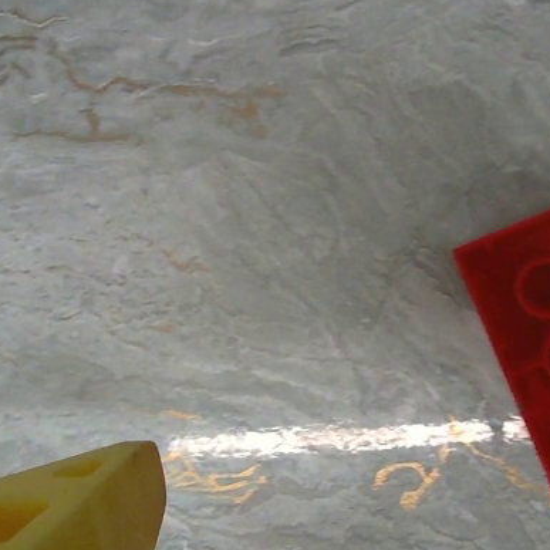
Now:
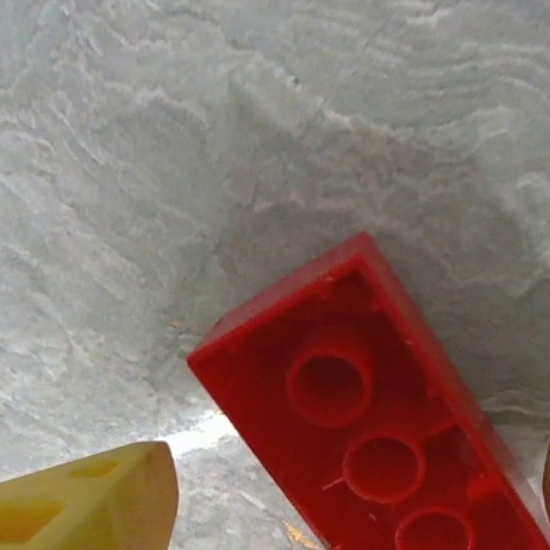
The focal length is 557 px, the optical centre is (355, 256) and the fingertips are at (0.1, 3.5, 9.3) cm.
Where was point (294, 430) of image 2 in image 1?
[512, 313]
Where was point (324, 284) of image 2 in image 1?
out of view
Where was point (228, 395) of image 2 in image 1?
[475, 281]
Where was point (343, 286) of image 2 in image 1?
out of view
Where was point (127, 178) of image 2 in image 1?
[420, 128]
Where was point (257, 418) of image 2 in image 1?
[488, 298]
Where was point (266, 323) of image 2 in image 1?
[516, 232]
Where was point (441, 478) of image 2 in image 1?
out of view
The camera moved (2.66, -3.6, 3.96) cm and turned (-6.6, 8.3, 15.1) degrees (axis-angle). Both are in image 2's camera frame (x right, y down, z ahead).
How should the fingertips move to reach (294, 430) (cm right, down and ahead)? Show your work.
Same point in image 1: (512, 313)
Lens distortion: small
Corrected for the turn = (512, 313) rotated by (6.6, -8.3, -15.1) degrees = (429, 217)
Disparity in y = 217 - 430 = -213 px
Pixels from centre = 217 - 256 = -39 px
Depth = (focal length * move down - pixels from centre * move ahead) / disparity = (557 * (-3.6) - (-39) * 3.96) / (-213) = (-2005.2 - (-154.44)) / (-213) = -1850.76 / (-213) = 8.7 cm
Right of the camera = (x - centre x) * depth / focal length = (294 - 355) * 8.7 / 557 = -1.0 cm
Down from the camera = (y - centre y) * depth / focal length = (430 - 256) * 8.7 / 557 = 2.7 cm
From the fingertips = (right, down, depth) - fingertips = (-1.0, 2.7, 8.7) - (0.1, 3.5, 9.3) = (-1.1, -0.8, -0.6) cm
Between the fingers? maybe
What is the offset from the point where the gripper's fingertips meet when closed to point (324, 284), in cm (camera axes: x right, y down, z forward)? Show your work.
Same point in image 1: out of view, so can't triangulate
Depth ~ 8.4 cm
Right of the camera = (x - centre x) * depth / focal length = (324 - 355) * 8.4 / 557 = -0.5 cm
Down from the camera = (y - centre y) * depth / focal length = (284 - 256) * 8.4 / 557 = 0.4 cm
From the fingertips = (right, down, depth) - fingertips = (-0.5, 0.4, 8.4) - (0.1, 3.5, 9.3) = (-0.6, -3.1, -0.9) cm
Between the fingers? no
